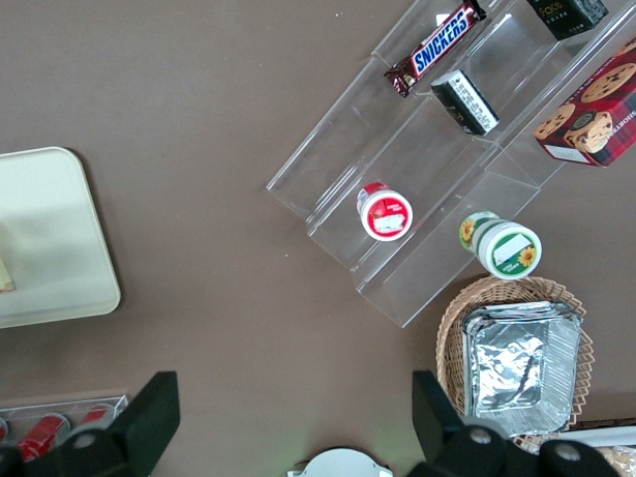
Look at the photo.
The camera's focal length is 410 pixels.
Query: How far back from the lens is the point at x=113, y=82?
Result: 553 millimetres
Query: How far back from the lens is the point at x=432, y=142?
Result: 586 millimetres
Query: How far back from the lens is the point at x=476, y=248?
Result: 421 millimetres
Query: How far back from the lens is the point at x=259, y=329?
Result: 666 millimetres
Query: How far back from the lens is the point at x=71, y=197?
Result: 596 millimetres
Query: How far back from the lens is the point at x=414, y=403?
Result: 138 millimetres
